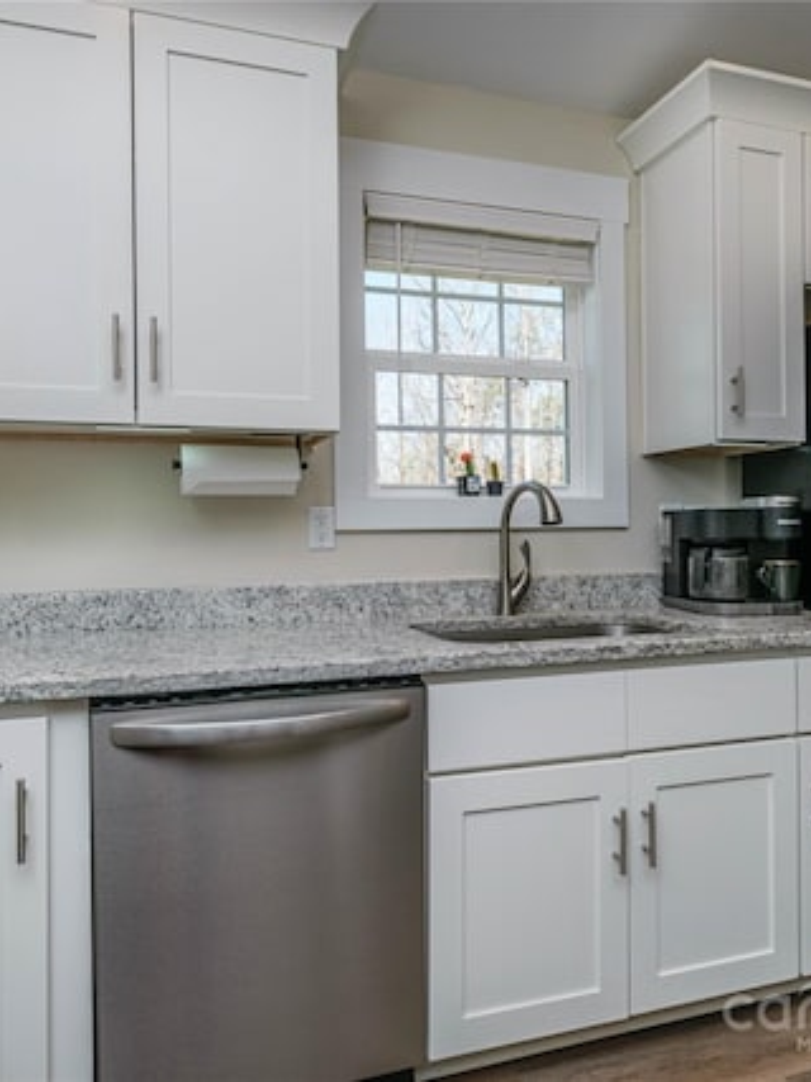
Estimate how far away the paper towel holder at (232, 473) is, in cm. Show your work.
Opposite edges: (177, 470), (303, 470)
Actual size ≈ 29.2 cm
Size in the image = 303 - 177 = 126 px
Focal length ≈ 780 px
Distance = focal length · actual size / size in the image = 780 · 29.2 / 126 = 180.8 cm
